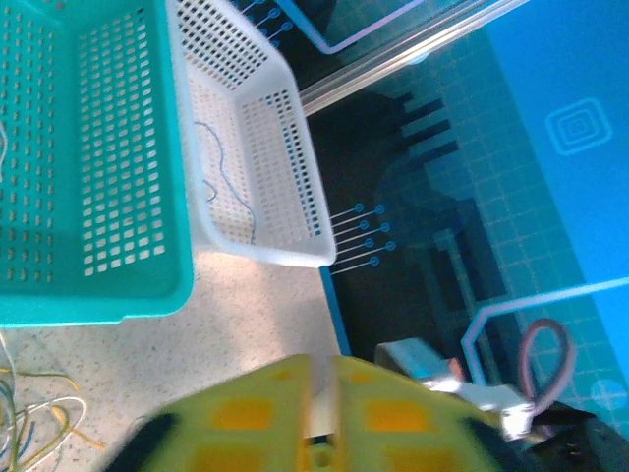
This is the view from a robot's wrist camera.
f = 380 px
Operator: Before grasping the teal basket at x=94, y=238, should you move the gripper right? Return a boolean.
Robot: False
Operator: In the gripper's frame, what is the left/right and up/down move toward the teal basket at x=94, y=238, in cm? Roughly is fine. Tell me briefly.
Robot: The gripper should go 19 centimeters left and 7 centimeters down.
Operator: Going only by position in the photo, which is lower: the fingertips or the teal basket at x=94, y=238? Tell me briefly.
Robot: In the photo, the fingertips appear lower than the teal basket at x=94, y=238.
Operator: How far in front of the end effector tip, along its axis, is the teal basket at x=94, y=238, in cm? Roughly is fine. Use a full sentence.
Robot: The along-axis distance from the fingertips to the teal basket at x=94, y=238 works out to 21 centimeters.
